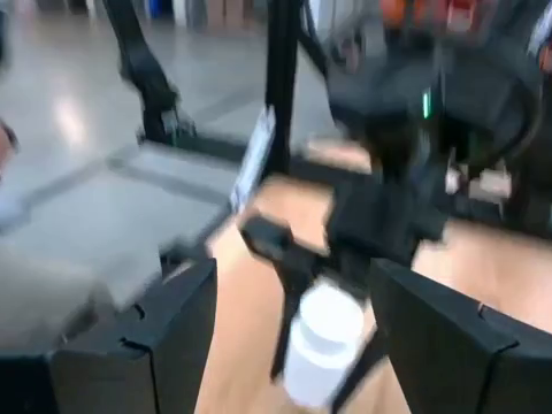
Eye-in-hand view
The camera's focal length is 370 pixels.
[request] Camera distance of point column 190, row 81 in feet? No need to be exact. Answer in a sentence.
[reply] It's roughly 14 ft from the lens.
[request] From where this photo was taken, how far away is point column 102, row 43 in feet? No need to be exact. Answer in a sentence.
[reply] It's 17 ft away.
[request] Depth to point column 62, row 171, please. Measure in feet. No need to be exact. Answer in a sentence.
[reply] It's about 8 ft away.
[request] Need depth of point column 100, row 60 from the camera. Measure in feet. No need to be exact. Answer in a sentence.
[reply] Its depth is about 17 ft.
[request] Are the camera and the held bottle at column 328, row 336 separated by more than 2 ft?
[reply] No
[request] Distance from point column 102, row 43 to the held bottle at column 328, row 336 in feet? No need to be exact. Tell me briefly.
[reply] Around 20 ft, point to point.
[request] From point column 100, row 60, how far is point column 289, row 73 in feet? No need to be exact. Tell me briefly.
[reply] approx 18 ft
